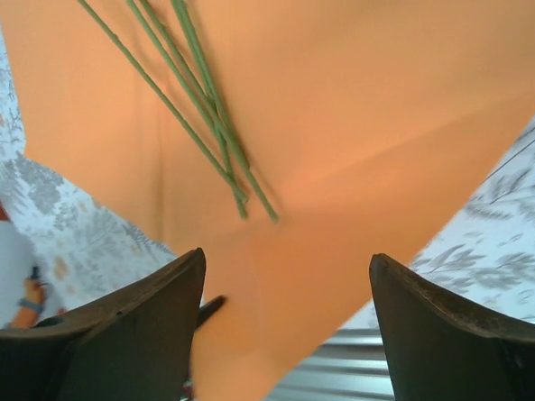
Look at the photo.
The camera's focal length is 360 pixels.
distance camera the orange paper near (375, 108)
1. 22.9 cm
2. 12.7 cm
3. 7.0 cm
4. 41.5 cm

1. 22.9 cm

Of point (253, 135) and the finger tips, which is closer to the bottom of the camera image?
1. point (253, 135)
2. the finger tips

2. the finger tips

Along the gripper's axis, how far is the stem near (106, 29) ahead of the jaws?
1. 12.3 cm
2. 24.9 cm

2. 24.9 cm

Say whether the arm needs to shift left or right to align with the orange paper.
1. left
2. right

2. right

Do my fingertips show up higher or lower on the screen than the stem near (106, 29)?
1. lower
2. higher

1. lower

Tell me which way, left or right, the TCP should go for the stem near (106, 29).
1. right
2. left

2. left

